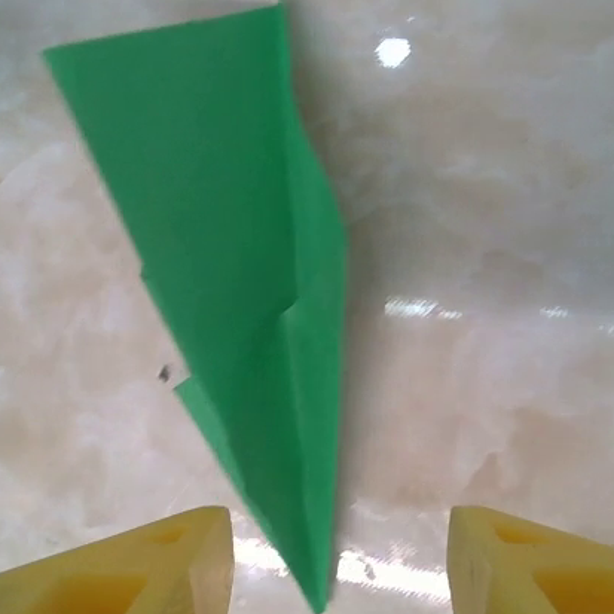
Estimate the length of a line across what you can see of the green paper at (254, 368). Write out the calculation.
True size ~ 19.1 cm
Opposite edges: (164, 28), (319, 611)
Size in the image = sqrt((319 - 164)**2 + (611 - 28)**2) = 603 px
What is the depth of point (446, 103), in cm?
18.5
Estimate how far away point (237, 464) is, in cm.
18.1
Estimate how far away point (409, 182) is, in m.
0.188
